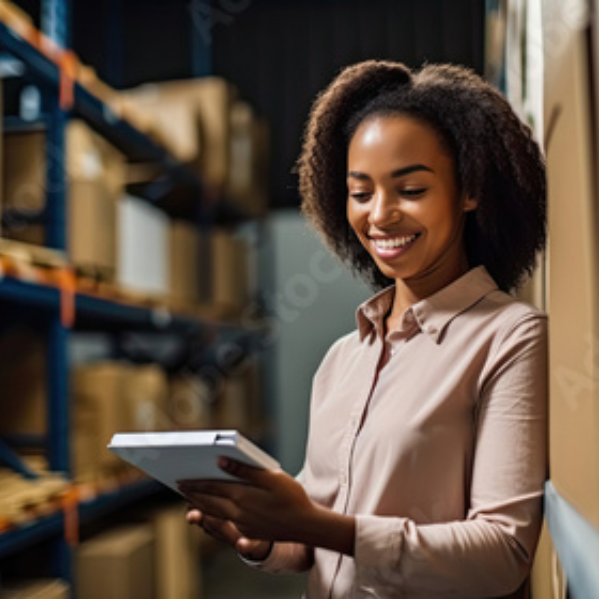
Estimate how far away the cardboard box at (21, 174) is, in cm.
301.0
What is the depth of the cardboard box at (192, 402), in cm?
443.0
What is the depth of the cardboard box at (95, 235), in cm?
320.1
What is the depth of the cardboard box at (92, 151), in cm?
344.5
